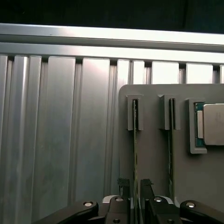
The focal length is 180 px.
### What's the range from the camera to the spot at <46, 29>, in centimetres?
21.8 centimetres

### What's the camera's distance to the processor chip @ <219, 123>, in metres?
0.180 metres

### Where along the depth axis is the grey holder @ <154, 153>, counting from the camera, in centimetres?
19.6 centimetres

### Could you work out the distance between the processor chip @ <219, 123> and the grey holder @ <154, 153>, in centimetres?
7.4 centimetres

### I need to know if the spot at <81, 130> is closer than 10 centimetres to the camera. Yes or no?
no

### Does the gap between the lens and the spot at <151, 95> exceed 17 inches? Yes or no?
no

